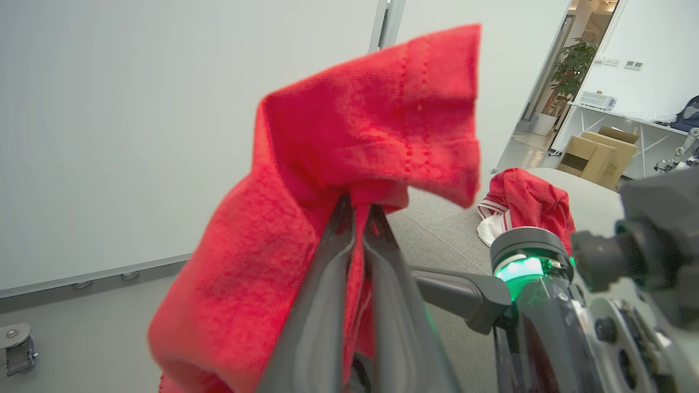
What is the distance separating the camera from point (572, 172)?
230.5 centimetres

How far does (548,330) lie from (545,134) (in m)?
5.204

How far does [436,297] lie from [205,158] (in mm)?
592

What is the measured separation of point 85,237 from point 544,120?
525.5 cm

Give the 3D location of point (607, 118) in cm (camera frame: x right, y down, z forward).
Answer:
(308.7, -83.7, 308.7)

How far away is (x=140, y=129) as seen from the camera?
0.491 metres

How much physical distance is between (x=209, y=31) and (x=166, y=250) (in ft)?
1.624

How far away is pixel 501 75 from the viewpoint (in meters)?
1.094

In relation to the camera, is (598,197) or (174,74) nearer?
(174,74)

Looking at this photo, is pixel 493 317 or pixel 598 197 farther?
pixel 598 197

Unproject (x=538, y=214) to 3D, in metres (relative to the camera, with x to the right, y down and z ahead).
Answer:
(0.315, 0.043, 0.443)

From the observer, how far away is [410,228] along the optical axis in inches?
21.45

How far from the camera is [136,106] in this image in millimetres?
472

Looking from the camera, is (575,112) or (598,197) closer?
(598,197)

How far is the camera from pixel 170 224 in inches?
23.76

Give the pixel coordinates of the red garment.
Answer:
(382,125)

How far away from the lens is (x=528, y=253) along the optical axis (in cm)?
14.6

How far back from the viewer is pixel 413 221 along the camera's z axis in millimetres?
550
